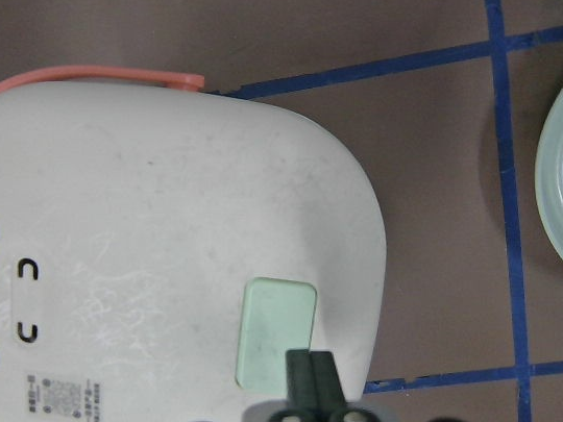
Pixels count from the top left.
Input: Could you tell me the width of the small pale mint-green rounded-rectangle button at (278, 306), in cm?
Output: 2.6 cm
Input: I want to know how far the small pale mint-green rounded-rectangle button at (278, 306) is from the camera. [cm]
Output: 17.3 cm
